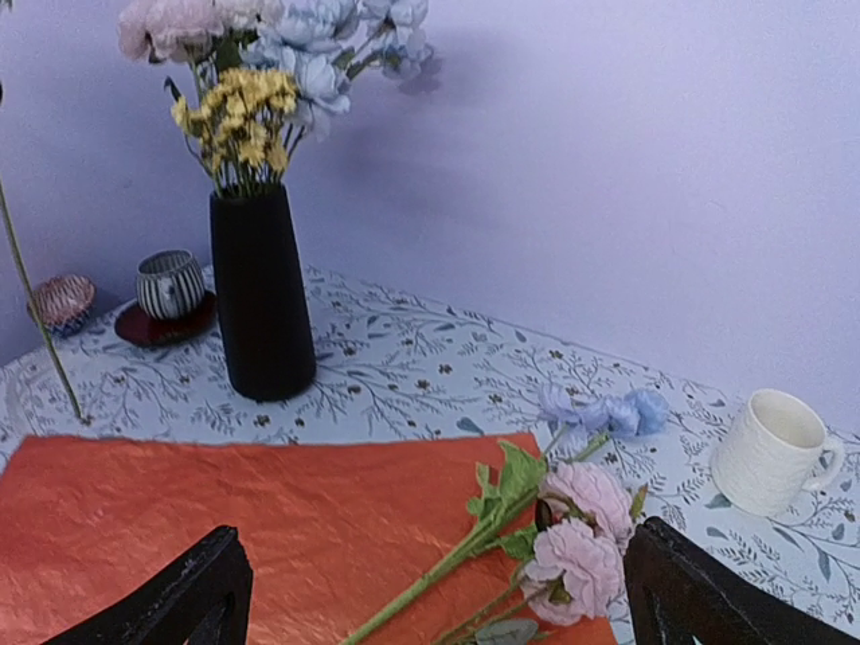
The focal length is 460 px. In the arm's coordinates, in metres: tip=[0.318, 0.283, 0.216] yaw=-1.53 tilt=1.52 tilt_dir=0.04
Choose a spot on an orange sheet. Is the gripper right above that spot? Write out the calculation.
Orange sheet: at (341, 524)
Going straight down, the gripper lands: below the image
Gap right in the image ≈ -0.064 m
Gap up in the image ≈ 0.156 m
Image right, in the arm's axes = (cos(yaw), sin(yaw)) = (cos(-1.53), sin(-1.53)) = (0.041, -0.999)
Image up, in the arm's axes = (-sin(yaw), cos(yaw)) = (0.999, 0.041)
Move = gap right * image right + gap up * image up = -0.064 * (0.041, -0.999) + 0.156 * (0.999, 0.041) = (0.153, 0.070) m
Goal = tip + move = (0.318, 0.283) + (0.153, 0.070) = (0.471, 0.353) m
Length of the move = sqrt(0.153^2 + 0.070^2) = 0.168 m
Lined up (within 0.02 m)? 0.168 >= 0.02, so no
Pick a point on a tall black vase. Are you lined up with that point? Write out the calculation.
Tall black vase: at (264, 321)
Going straight down, the gripper lands: below the image
Gap right in the image ≈ -0.154 m
Gap up in the image ≈ 0.303 m
Image right, in the arm's axes = (cos(yaw), sin(yaw)) = (cos(-1.53), sin(-1.53)) = (0.041, -0.999)
Image up, in the arm's axes = (-sin(yaw), cos(yaw)) = (0.999, 0.041)
Move = gap right * image right + gap up * image up = -0.154 * (0.041, -0.999) + 0.303 * (0.999, 0.041) = (0.296, 0.166) m
Goal = tip + move = (0.318, 0.283) + (0.296, 0.166) = (0.614, 0.449) m
Length of the move = sqrt(0.296^2 + 0.166^2) = 0.339 m
Lined up (within 0.02 m)? 0.339 >= 0.02, so no
